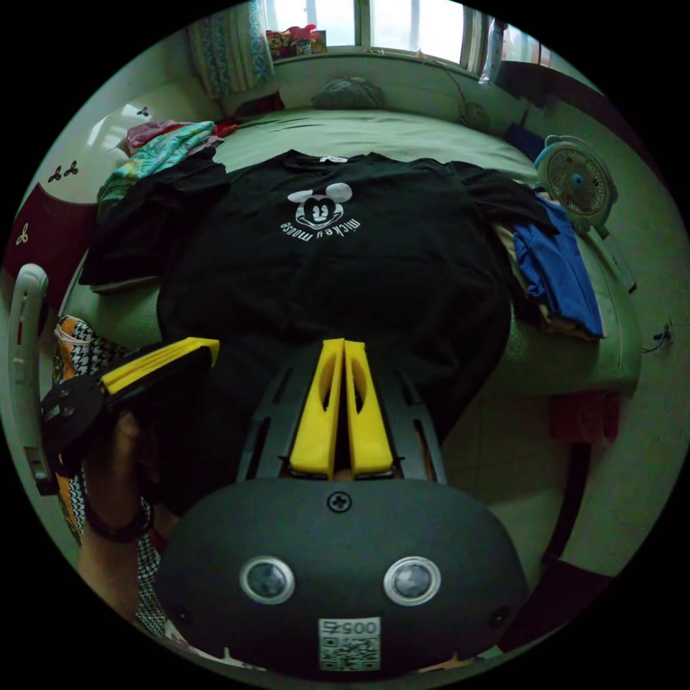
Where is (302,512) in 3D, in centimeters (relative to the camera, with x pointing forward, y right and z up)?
(4.2, -1.2, -4.3)

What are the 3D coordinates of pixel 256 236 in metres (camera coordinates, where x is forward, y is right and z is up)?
(0.269, -0.142, 0.177)

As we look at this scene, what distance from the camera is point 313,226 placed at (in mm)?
270

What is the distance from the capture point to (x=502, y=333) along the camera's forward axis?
213 mm

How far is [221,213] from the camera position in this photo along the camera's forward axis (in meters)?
0.293

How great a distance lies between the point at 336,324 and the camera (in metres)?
0.224

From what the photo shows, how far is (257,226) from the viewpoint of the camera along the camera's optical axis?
27.6 cm

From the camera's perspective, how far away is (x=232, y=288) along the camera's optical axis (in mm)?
247

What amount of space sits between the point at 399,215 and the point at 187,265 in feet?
1.207

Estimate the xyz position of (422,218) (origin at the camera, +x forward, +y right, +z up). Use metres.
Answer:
(0.261, 0.117, 0.204)

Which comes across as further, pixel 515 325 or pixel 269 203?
pixel 269 203

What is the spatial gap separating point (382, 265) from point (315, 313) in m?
0.104

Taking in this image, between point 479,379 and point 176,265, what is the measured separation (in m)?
0.522

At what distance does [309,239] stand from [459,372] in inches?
10.35

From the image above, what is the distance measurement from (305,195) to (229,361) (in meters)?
0.296

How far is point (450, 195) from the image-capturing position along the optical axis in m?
0.266

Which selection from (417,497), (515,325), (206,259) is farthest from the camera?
(206,259)

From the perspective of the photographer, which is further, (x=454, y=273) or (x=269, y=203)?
(x=269, y=203)

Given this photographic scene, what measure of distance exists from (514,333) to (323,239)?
0.295 m

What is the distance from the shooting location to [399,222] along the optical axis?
0.856 ft

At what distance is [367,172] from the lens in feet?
0.985

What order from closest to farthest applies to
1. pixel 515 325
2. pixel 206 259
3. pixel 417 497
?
pixel 417 497 → pixel 515 325 → pixel 206 259

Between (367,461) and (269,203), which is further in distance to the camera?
(269,203)
